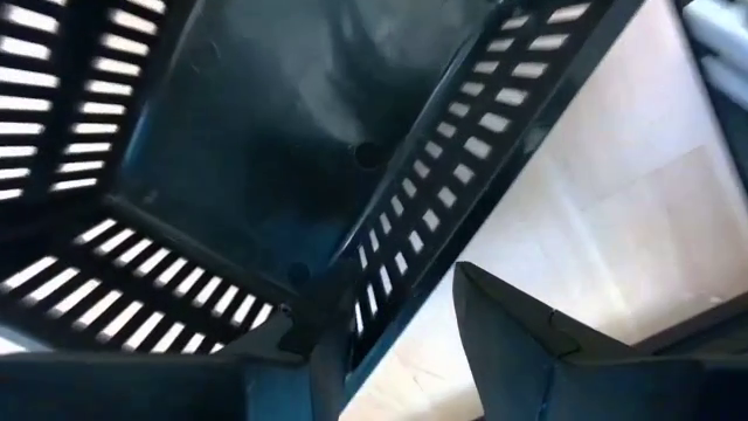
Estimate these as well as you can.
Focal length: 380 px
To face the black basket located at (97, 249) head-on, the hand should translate 0.101 m to the left and 0.003 m up.
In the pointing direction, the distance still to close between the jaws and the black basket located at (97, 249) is 0.014 m.
